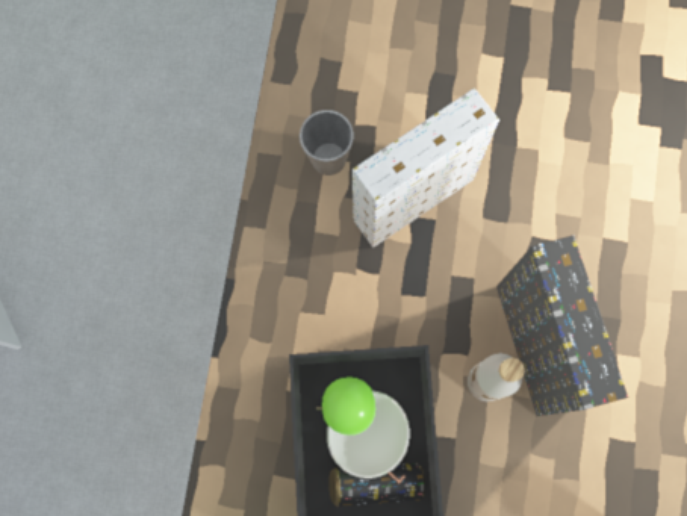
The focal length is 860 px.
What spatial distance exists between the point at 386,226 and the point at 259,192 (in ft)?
0.777

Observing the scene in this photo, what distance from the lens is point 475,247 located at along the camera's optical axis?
137.8cm

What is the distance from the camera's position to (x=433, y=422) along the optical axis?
3.950 ft

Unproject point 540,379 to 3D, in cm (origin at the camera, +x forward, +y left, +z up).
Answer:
(122.4, -28.1, -17.2)

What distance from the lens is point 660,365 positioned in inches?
52.49

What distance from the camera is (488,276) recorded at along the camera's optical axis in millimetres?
1368

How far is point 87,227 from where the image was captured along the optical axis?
2.372 metres

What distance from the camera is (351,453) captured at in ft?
4.129

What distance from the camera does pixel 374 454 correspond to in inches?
49.19

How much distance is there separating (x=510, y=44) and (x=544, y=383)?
587 millimetres

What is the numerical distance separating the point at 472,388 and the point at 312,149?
17.98 inches

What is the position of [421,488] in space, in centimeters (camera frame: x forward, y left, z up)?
(124.9, -11.3, -33.4)

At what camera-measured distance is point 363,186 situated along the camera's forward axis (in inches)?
44.47

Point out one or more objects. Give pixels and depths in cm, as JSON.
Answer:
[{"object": "bowl", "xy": [374, 442], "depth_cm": 125.4}, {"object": "bottle", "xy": [495, 377], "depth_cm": 115.5}]

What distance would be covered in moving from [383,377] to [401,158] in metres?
0.378
